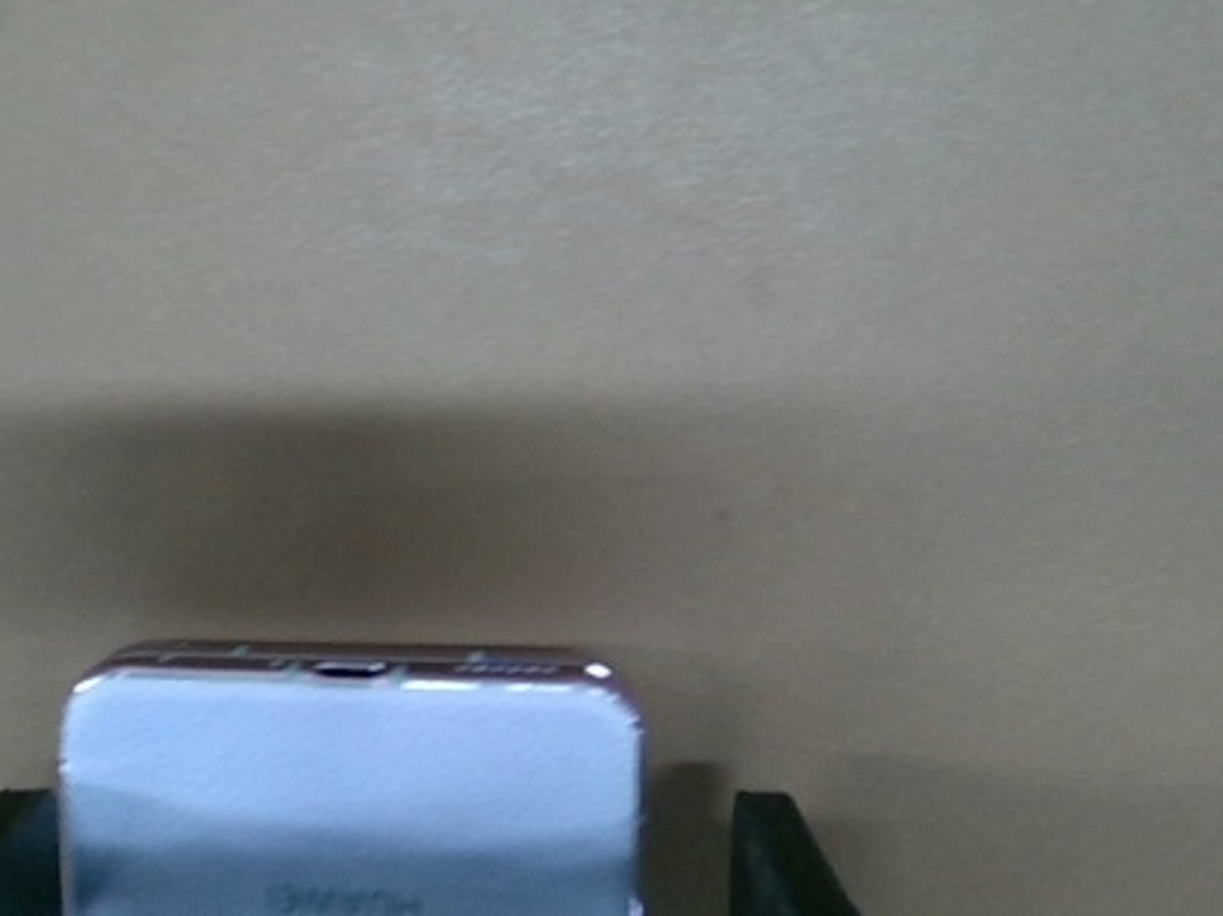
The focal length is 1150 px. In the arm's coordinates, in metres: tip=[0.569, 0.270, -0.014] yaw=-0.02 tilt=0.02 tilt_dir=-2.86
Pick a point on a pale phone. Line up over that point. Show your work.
Pale phone: pixel (352, 861)
Where the gripper would land: (397, 818)
Gap right in the picture: about -0.003 m
Gap up in the picture: about 0.004 m
Picture right, in the arm's axes = (cos(yaw), sin(yaw)) = (cos(-0.02), sin(-0.02)) = (1.000, -0.020)
Picture up, in the arm's axes = (-sin(yaw), cos(yaw)) = (0.020, 1.000)
Move = gap right * picture right + gap up * picture up = -0.003 * (1.000, -0.020) + 0.004 * (0.020, 1.000) = (-0.003, 0.004) m
Goal = tip + move = (0.569, 0.270) + (-0.003, 0.004) = (0.566, 0.274) m
Length of the move = sqrt((-0.003)^2 + 0.004^2) = 0.005 m
Lined up before moving (within 0.02 m)? 0.005 < 0.02, so yes
